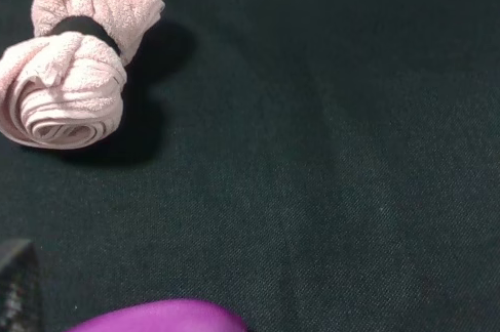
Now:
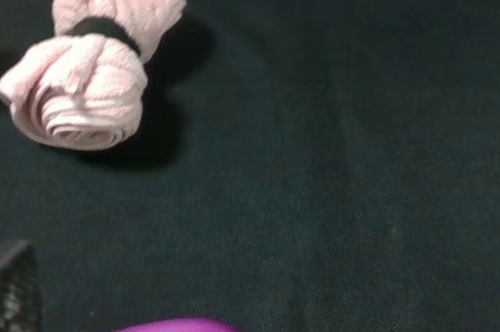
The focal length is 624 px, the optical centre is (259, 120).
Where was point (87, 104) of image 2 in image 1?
[66, 96]
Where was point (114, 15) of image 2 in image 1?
[92, 14]
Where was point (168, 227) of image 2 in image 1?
[153, 219]
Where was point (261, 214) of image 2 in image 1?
[247, 201]
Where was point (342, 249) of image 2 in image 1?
[330, 230]
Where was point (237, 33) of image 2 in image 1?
[217, 34]
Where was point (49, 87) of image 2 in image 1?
[28, 81]
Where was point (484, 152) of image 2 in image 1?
[468, 131]
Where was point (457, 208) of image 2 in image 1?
[445, 185]
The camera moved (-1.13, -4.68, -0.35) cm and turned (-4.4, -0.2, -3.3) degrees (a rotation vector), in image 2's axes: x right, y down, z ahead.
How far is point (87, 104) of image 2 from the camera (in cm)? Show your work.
Same point in image 1: (66, 96)
Lens distortion: small
Without the rotation = (66, 96) rotated by (4.4, 0.2, 3.3) degrees = (70, 37)
Shift in y = 37 - 104 = -67 px
Pixels from centre = 37 - 120 = -83 px
Depth = (focal length * move down - pixels from centre * move ahead) / shift = (624 * (-4.68) - (-83) * (-0.35)) / (-67) = (-2920.32 - 29.05) / (-67) = -2949.37 / (-67) = 44.0 cm
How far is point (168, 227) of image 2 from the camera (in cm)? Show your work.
Same point in image 1: (153, 219)
Lens distortion: small
Without the rotation = (153, 219) rotated by (4.4, 0.2, 3.3) degrees = (152, 164)
Shift in y = 164 - 227 = -63 px
Pixels from centre = 164 - 120 = 44 px
Depth = (focal length * move down - pixels from centre * move ahead) / shift = (624 * (-4.68) - 44 * (-0.35)) / (-63) = (-2920.32 - (-15.4)) / (-63) = -2904.92 / (-63) = 46.1 cm
